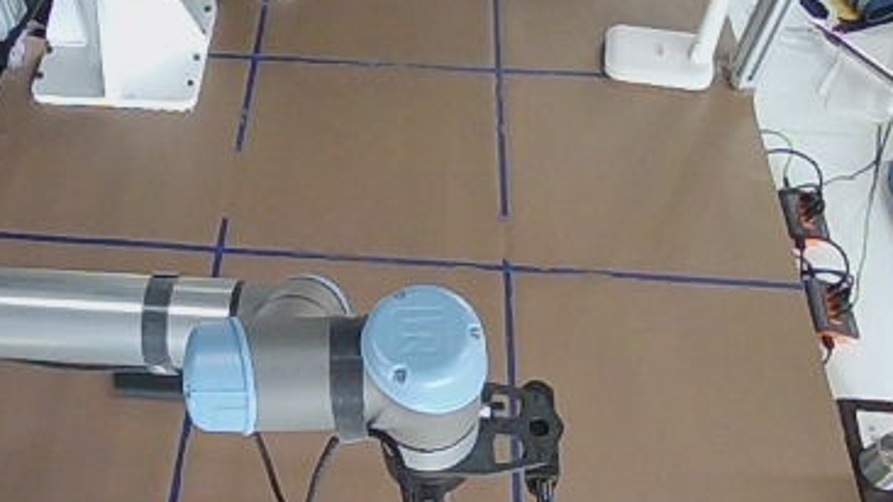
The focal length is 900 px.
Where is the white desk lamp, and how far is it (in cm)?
(640, 54), 145.6 cm
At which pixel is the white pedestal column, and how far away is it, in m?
(120, 32), 1.378 m
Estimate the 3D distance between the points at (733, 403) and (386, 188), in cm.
54.7
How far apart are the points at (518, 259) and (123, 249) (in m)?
0.549
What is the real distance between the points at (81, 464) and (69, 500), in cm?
4.6
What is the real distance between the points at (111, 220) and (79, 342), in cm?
60.5
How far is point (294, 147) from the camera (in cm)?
137.1
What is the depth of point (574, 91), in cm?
144.4
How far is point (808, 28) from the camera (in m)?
1.661
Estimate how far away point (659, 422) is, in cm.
110.8
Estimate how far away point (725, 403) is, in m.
1.119
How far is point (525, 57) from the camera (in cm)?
148.9
